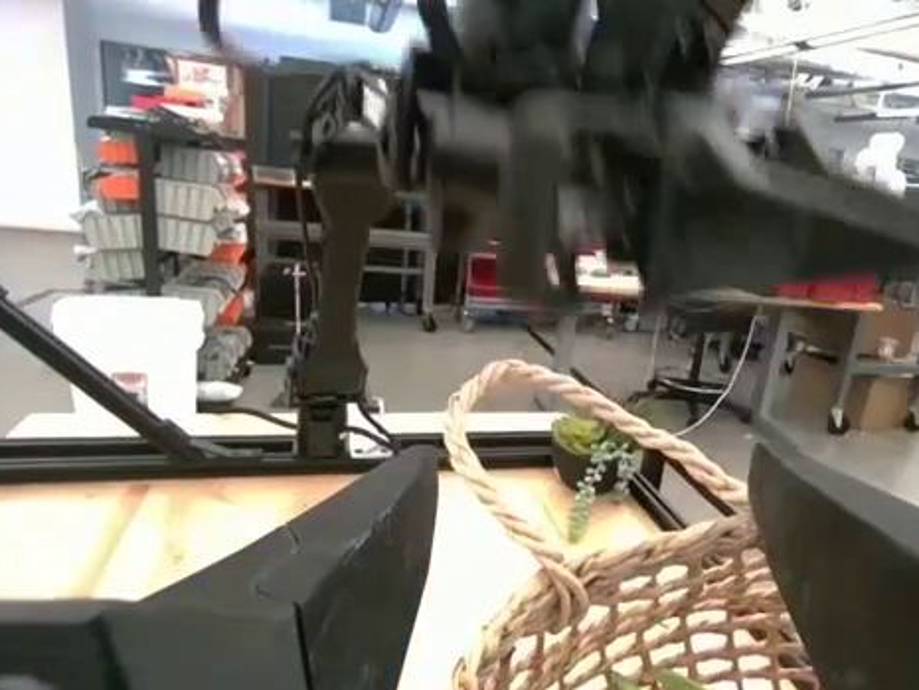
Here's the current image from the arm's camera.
the basket handle at (502, 372) L/R of the gripper = left
forward reach from fingertips to the basket handle at (502, 372) = 21.2 cm
